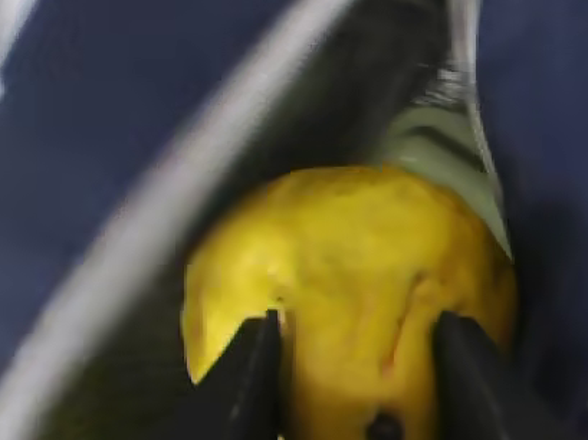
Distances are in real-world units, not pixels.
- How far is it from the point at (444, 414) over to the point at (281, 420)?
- 2.5 cm
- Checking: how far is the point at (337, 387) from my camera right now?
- 10.5 cm
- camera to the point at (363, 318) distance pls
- 10.7 cm
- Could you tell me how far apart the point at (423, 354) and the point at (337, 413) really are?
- 1.6 cm
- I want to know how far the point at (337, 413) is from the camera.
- 10.4 cm
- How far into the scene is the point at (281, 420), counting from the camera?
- 11.0 cm
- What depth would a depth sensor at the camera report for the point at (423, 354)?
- 10.7 cm
